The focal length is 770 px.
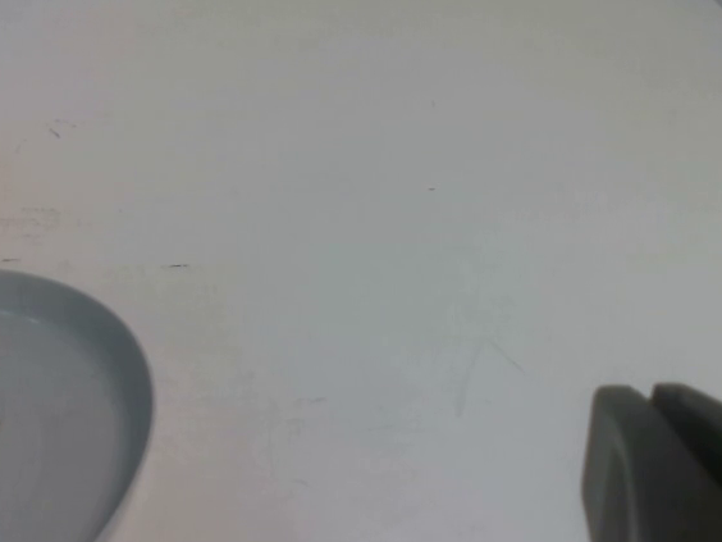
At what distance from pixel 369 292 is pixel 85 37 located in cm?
33.6

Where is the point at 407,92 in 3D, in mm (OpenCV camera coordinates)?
(31, -118, 520)

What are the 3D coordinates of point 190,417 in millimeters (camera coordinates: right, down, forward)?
(-67, 57, 301)

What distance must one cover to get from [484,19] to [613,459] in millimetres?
577

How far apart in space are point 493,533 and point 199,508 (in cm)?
10.3

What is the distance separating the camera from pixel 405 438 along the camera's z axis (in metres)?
0.30

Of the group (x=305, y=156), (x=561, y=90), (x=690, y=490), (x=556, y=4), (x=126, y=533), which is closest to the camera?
(x=690, y=490)

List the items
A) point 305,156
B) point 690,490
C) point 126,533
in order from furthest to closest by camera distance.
point 305,156
point 126,533
point 690,490

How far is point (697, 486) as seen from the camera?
8.6 cm

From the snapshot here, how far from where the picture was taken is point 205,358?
1.068ft

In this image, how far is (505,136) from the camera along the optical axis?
1.576ft

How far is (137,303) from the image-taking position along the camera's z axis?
35.1 centimetres

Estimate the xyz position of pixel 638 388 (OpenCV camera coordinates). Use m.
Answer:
(0.115, 0.049, 0.324)

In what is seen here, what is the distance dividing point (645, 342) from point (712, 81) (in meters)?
0.29

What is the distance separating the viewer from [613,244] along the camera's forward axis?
1.315ft

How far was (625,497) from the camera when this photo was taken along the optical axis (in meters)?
0.08

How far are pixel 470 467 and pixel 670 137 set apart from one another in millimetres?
295

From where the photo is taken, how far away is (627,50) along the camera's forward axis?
0.59m

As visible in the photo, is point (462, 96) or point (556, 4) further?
point (556, 4)

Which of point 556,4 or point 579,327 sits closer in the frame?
point 579,327

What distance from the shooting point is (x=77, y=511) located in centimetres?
26.5

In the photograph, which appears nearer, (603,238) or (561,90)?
(603,238)

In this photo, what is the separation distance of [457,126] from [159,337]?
24.5cm
